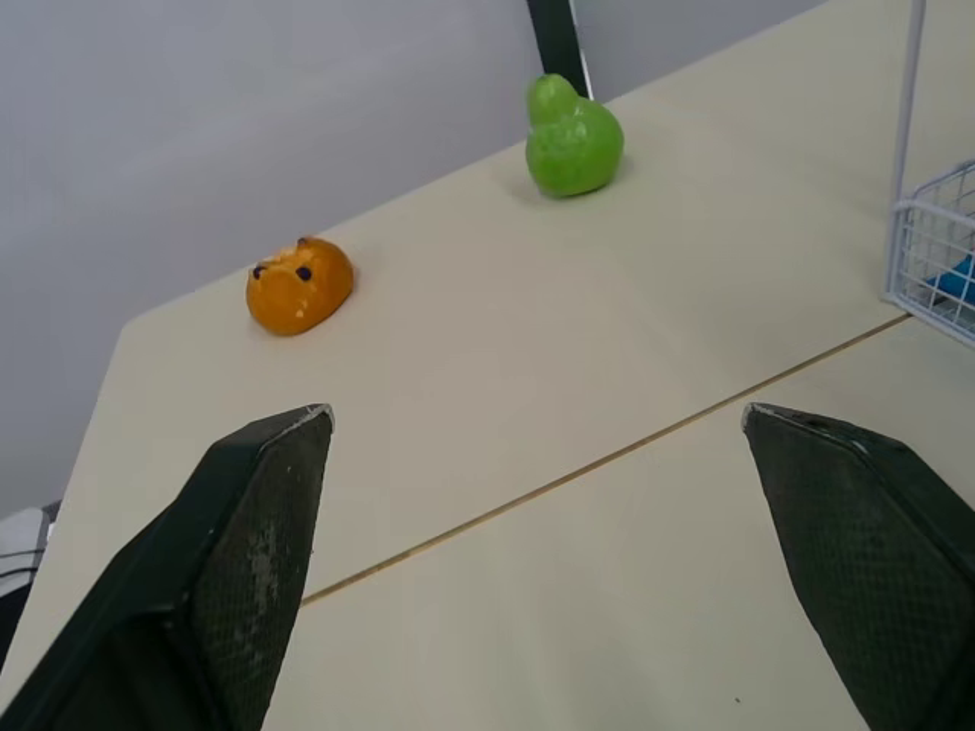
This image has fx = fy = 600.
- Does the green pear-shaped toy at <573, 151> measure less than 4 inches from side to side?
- yes
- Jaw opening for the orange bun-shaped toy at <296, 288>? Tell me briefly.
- Probably around 3.2 inches.
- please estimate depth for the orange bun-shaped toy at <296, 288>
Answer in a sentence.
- I'd say 17.2 inches.
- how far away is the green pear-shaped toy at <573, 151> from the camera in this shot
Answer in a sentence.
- Its depth is about 17.3 inches.
